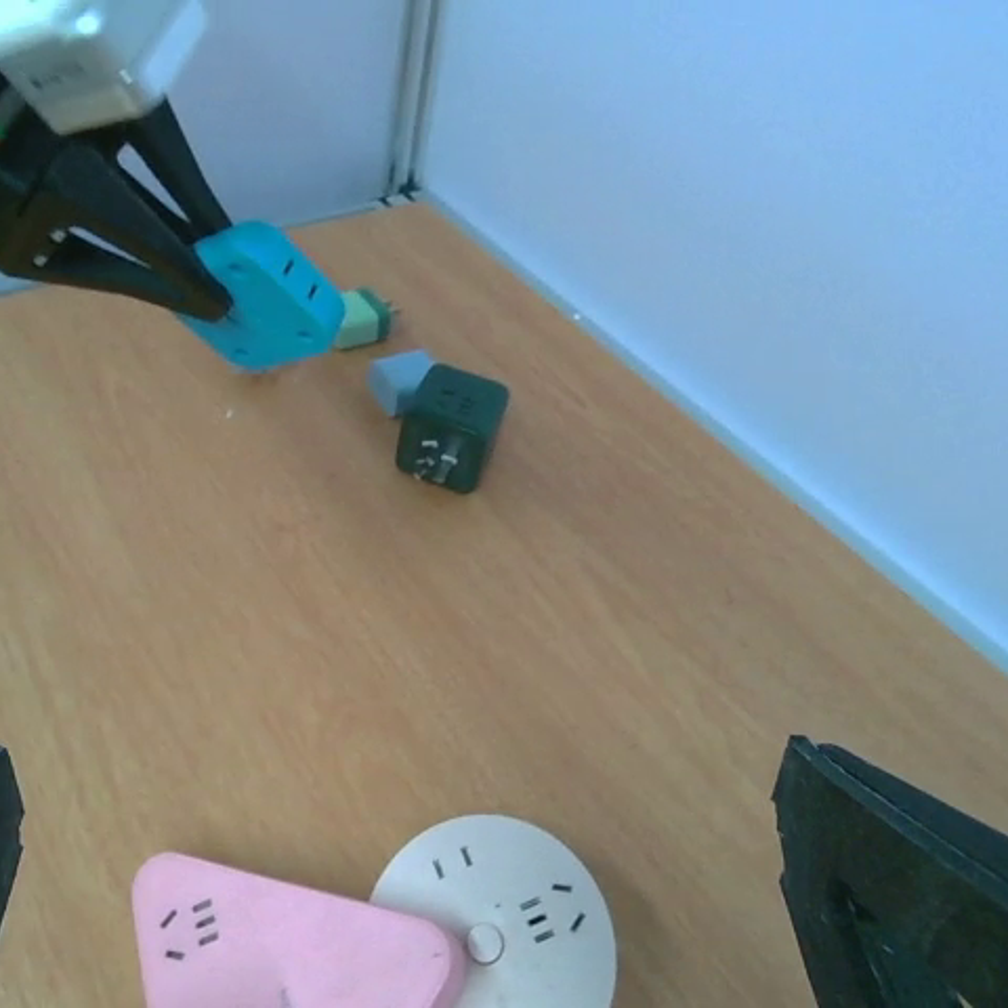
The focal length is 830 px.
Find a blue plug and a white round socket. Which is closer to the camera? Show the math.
Blue plug: at (284, 316), depth ≈ 29.6 cm
White round socket: at (494, 880), depth ≈ 33.4 cm
Depths: 29.6 < 33.4
Closer: blue plug
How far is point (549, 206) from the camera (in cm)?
72.0
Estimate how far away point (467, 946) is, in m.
0.321
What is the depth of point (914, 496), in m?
0.540
